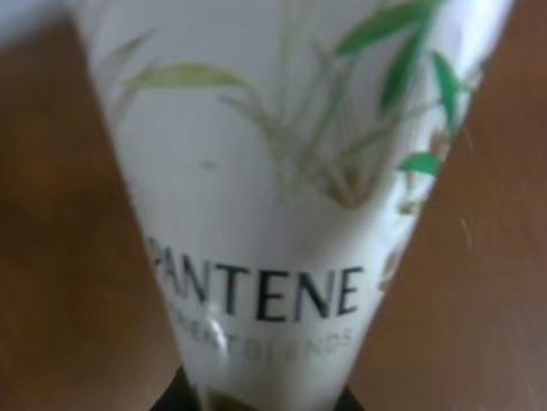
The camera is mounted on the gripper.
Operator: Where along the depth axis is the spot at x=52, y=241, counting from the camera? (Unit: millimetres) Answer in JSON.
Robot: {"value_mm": 283}
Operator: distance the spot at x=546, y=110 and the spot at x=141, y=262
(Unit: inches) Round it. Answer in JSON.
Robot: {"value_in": 10}
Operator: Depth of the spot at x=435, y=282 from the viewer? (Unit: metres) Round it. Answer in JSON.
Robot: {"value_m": 0.20}
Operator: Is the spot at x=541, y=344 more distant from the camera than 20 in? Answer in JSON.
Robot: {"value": false}
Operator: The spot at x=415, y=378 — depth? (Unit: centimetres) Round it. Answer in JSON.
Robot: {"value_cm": 20}
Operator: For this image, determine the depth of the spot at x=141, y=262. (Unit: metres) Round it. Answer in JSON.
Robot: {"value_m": 0.26}
